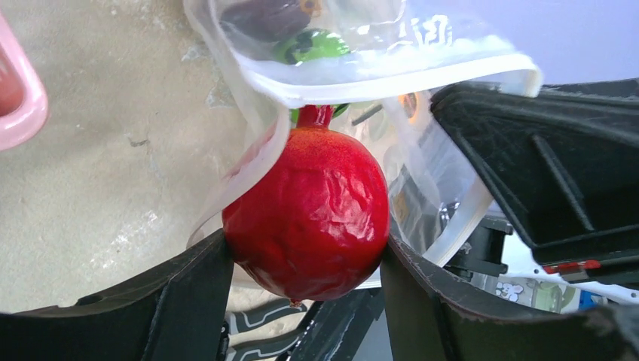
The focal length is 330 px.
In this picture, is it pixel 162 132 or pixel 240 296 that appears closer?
pixel 162 132

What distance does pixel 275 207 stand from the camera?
11.2 cm

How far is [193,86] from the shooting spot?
25.4cm

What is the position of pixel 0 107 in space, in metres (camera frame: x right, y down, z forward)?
(-0.124, -0.028, 0.123)

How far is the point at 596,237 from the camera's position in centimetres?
13.0

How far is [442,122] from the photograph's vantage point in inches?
4.88

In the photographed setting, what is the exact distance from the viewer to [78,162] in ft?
0.665

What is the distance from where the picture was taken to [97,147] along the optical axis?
210 millimetres

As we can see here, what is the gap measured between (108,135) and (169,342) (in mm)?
184

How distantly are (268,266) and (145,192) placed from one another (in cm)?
16.3

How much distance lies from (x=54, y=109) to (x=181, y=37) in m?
0.100

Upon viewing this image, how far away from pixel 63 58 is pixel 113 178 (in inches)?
3.05

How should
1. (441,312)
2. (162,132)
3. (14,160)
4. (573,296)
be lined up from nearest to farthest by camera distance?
1. (441,312)
2. (14,160)
3. (162,132)
4. (573,296)

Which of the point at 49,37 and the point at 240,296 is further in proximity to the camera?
the point at 240,296

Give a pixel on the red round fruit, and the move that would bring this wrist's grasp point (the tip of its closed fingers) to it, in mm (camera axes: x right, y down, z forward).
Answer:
(309, 214), offset (2, -13, -39)

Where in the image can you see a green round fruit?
(313, 47)

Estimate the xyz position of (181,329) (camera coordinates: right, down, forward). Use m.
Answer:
(-0.038, 0.040, 0.087)

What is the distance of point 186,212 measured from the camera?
0.258 meters

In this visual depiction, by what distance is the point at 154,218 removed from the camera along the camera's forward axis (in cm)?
24.0
